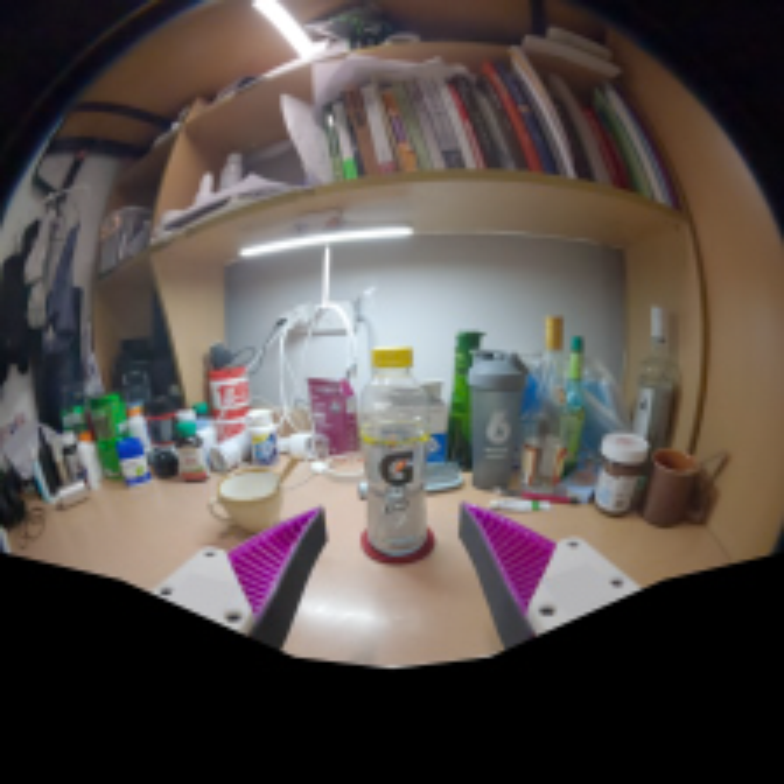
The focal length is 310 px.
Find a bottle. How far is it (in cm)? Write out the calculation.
Location: (393, 411)
Edges: (362, 451), (425, 451)
Size in pixels = 425 - 362 = 63 px
True size ≈ 5.8 cm
Depth = focal length × true size / size in pixels = 310 × 5.8 / 63 = 28.5 cm
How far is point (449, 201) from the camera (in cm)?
39.2
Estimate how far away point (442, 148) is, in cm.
34.1
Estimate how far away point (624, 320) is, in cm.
56.8
